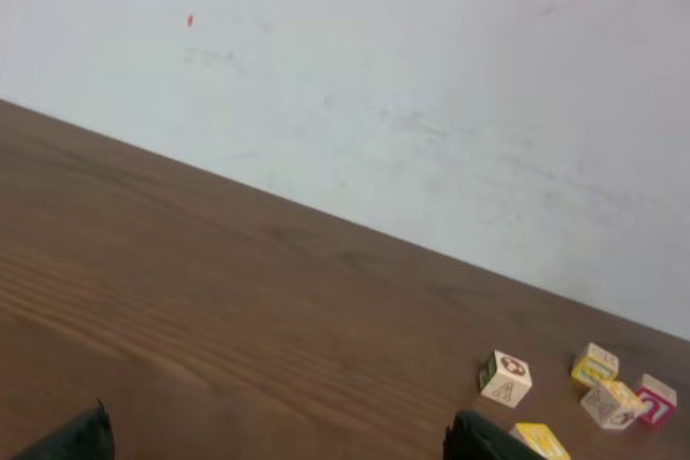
Aligning the TCP with the lettered block at (504, 375) requires a shift to the right.
Seen from the camera, the lettered block at (504, 375) lies at a depth of 38 cm.
